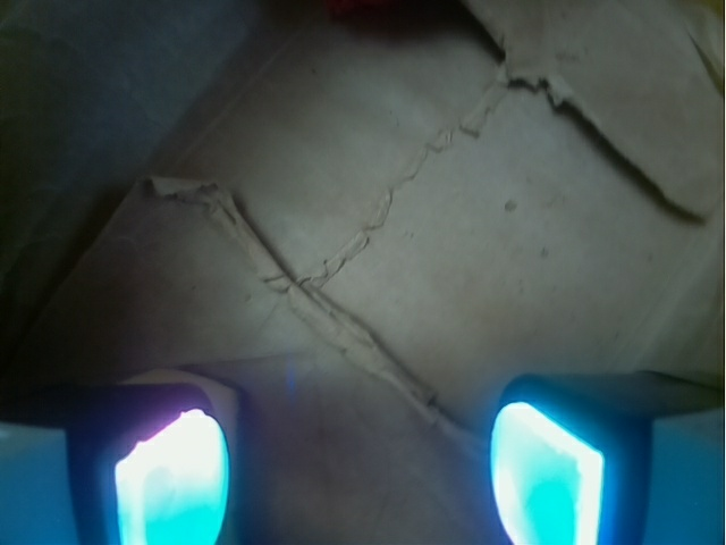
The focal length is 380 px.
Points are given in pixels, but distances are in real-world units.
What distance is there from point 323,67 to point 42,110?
0.310 ft

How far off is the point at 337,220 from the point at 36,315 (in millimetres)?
118

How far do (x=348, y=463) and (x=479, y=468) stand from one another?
0.042 m

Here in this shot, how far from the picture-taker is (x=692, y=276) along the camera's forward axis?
112mm

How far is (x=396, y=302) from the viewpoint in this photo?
0.129 metres

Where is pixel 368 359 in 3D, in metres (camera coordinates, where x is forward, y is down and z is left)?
(0.125, 0.027, -0.008)

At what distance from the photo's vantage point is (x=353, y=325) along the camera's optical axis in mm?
127

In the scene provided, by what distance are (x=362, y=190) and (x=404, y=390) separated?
0.070m

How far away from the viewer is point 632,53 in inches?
4.71

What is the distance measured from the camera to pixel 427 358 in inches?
4.93

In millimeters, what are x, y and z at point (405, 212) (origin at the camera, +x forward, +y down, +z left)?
(131, -22, -21)

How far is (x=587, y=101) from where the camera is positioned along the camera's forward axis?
0.122 meters

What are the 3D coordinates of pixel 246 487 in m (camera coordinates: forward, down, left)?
(0.126, 0.072, 0.034)

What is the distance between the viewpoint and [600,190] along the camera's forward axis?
12.0 cm

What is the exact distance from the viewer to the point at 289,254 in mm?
134

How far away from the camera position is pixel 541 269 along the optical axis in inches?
4.79

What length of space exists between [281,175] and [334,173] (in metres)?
0.019

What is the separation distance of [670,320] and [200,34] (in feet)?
0.609
